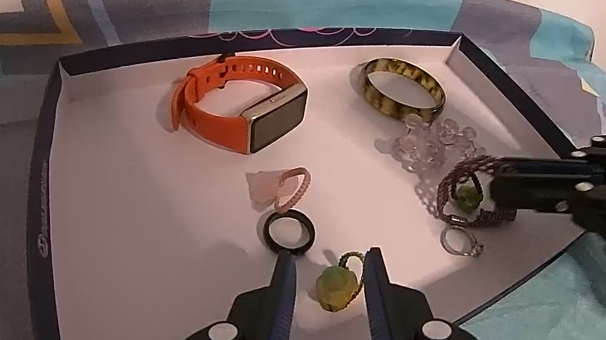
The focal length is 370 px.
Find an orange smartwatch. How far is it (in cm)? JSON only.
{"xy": [266, 121], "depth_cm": 17.4}
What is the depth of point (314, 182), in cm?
18.0
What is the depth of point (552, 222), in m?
0.204
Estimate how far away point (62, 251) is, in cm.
12.2
